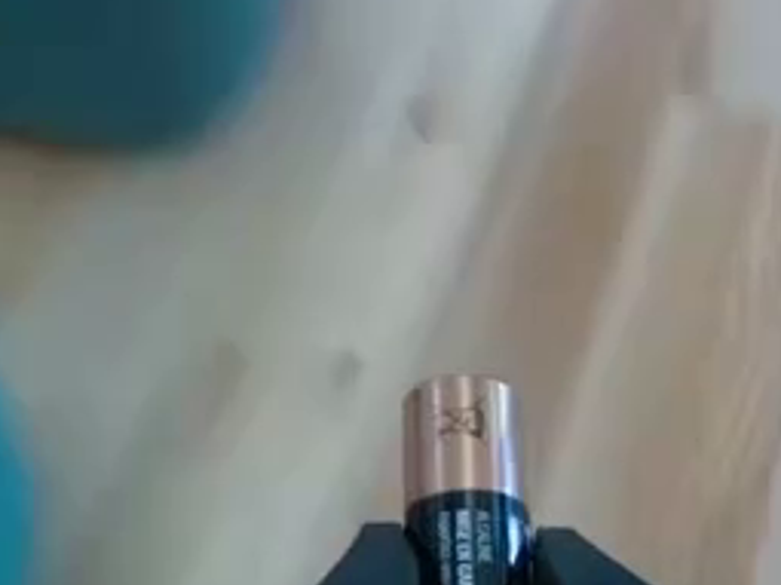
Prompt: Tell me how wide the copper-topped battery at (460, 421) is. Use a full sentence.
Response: The width of the copper-topped battery at (460, 421) is 0.4 inches.

